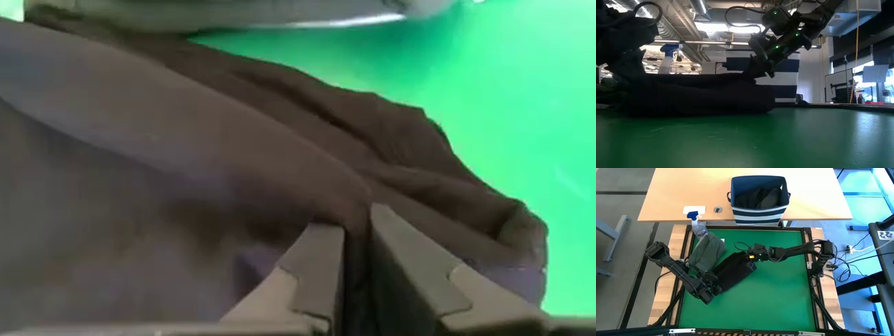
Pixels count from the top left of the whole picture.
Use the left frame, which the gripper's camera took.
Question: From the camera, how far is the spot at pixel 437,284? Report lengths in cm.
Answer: Around 6.7 cm.

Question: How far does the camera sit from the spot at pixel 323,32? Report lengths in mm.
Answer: Around 295 mm.

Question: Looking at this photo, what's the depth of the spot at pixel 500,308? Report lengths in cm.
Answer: Around 6.0 cm.

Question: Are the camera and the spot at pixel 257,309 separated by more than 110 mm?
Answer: Nope.

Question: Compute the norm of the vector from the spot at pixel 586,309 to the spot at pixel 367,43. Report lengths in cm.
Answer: Around 18.9 cm.

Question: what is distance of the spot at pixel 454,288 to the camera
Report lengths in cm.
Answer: Around 6.5 cm.

